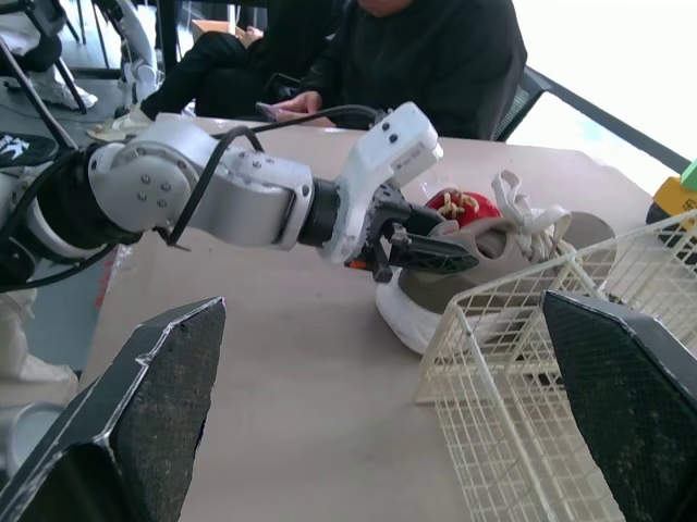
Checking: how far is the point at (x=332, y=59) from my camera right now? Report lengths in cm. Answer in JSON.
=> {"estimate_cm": 94.3}
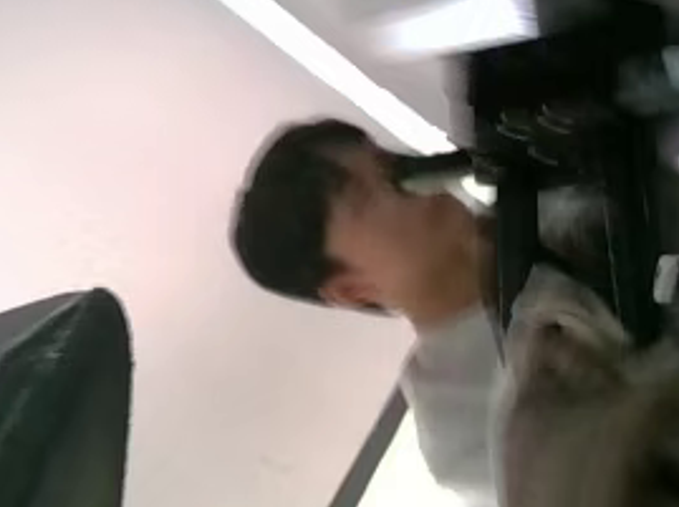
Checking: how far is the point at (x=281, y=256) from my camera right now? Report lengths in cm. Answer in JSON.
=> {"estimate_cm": 91.2}
